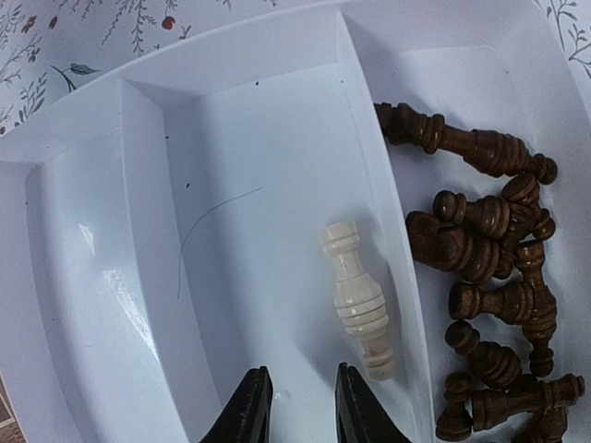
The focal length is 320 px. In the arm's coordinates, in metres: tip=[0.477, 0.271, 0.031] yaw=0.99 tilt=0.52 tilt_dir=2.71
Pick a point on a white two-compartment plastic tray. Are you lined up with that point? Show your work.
White two-compartment plastic tray: pixel (169, 196)
Spot straight below the gripper: (305, 360)
Offset right in the picture: about -0.053 m
Offset up in the picture: about 0.064 m
Picture right, in the arm's axes = (cos(yaw), sin(yaw)) = (cos(0.99), sin(0.99)) = (0.549, 0.836)
Picture up, in the arm's axes = (-sin(yaw), cos(yaw)) = (-0.836, 0.549)
Move = offset right * picture right + offset up * picture up = -0.053 * (0.549, 0.836) + 0.064 * (-0.836, 0.549) = (-0.083, -0.009) m
Goal = tip + move = (0.477, 0.271) + (-0.083, -0.009) = (0.394, 0.262) m
Distance to move = sqrt((-0.083)^2 + (-0.009)^2) = 0.083 m
Lined up (within 0.02 m)? 0.083 >= 0.02, so no
